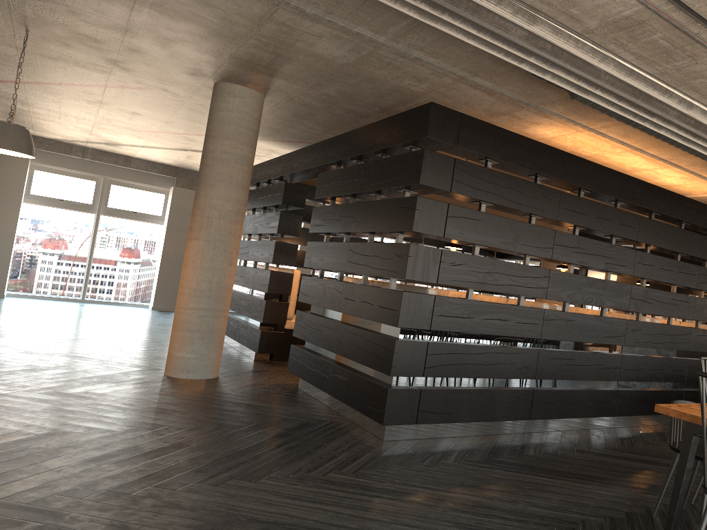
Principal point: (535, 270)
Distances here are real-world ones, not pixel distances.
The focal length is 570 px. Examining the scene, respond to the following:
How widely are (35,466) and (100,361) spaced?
3609 mm

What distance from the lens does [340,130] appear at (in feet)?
24.1

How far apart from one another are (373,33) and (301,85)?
186 cm

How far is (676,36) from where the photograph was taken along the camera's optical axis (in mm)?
3756

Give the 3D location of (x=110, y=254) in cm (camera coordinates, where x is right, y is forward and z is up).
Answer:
(-897, 1210, 33)

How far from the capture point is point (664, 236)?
6.64 metres

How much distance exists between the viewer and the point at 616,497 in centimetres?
396

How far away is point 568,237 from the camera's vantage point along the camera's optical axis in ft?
18.6

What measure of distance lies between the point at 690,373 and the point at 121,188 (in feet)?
40.2

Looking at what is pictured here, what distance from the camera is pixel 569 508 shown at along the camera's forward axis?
11.8 feet

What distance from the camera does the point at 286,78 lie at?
18.5 feet

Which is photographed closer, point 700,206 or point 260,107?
point 260,107

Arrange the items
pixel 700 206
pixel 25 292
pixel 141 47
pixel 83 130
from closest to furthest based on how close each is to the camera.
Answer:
pixel 141 47 → pixel 700 206 → pixel 83 130 → pixel 25 292

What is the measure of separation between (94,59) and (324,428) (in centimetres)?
456

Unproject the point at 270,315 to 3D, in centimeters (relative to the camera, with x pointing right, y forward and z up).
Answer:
(-340, 737, -57)

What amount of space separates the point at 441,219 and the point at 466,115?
2.98 feet

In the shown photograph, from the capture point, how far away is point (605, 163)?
7217 mm

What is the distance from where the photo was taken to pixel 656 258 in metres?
6.57

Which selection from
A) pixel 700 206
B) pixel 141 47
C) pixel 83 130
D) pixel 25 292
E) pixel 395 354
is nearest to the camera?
pixel 395 354

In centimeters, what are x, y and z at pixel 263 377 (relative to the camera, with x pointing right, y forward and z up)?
(-308, 651, -121)

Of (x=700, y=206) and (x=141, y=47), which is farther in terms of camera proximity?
(x=700, y=206)

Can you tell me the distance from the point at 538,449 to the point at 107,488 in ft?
9.91

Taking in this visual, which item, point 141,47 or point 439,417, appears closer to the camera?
point 439,417
